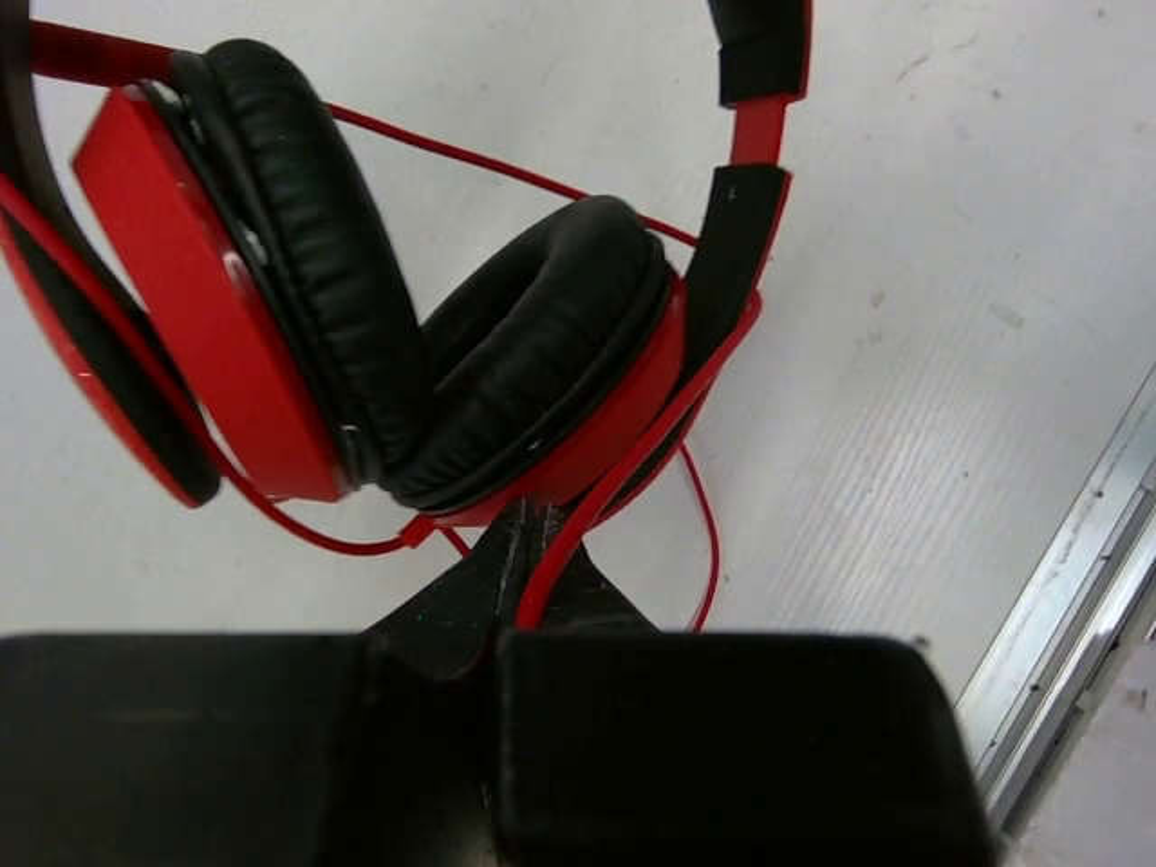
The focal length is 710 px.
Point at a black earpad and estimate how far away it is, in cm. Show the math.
Location: (531, 342)
Opposite edges: (385, 481), (647, 235)
Span in pixels = √((647 - 385)² + (481 - 235)²) = 359 px
Physical span ≈ 7.3 cm
Depth = focal length · physical span / span in pixels = 710 · 7.3 / 359 = 14.4 cm
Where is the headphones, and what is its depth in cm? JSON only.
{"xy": [214, 167], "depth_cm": 10.9}
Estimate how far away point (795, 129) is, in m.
0.312
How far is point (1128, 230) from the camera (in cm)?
28.6
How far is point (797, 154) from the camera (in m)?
0.311
